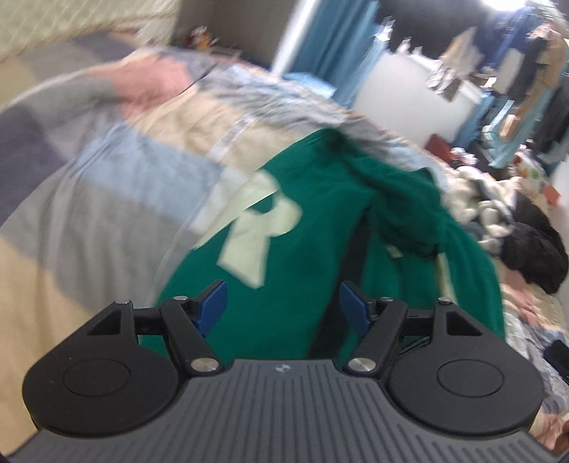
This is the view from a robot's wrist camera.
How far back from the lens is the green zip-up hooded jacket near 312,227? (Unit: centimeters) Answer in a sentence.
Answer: From the viewpoint of this photo, the green zip-up hooded jacket near 312,227 is 38.5 centimeters away.
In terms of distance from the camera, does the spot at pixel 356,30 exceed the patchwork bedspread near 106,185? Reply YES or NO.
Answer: YES
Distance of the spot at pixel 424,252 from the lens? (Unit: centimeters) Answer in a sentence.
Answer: From where the picture was taken, the spot at pixel 424,252 is about 46.5 centimeters away.
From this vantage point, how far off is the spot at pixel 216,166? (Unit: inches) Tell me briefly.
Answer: The depth of the spot at pixel 216,166 is 18.4 inches.
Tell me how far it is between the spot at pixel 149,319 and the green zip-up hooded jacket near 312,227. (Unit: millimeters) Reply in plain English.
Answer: Straight-line distance, the spot at pixel 149,319 to the green zip-up hooded jacket near 312,227: 313 millimeters.
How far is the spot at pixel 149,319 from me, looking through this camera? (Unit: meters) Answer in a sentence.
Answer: Along the camera's viewing axis, the spot at pixel 149,319 is 0.087 meters out.
